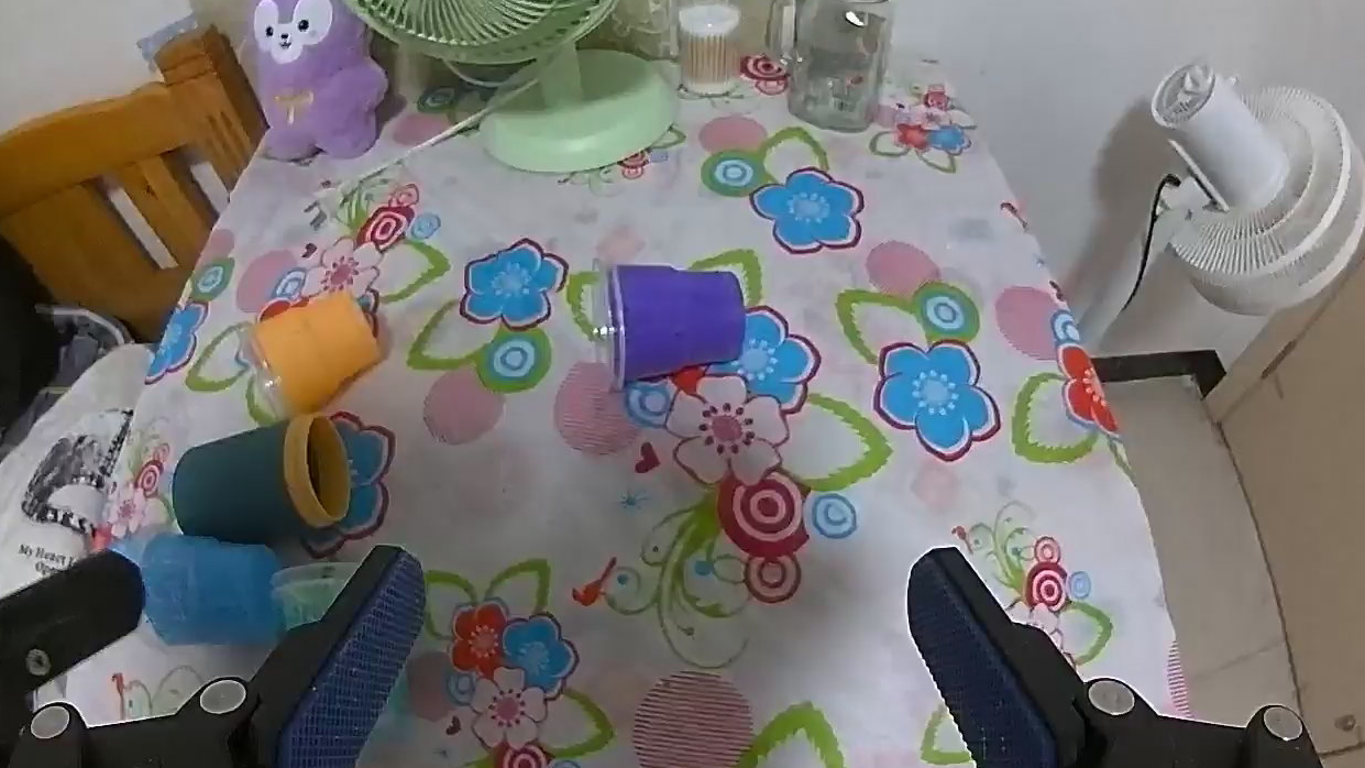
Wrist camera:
Q1. If a box is put right beside the purple plush toy on its right-hand side in the picture, is it horizontally closer to the purple cup @ (672, 317) than the purple plush toy is?
A: yes
B: no
A1. A

Q2. If an outpainting tool extended the scene outward past the purple cup @ (672, 317), away from the purple plush toy, which border would grow, left or right?
A: left
B: right
A2. B

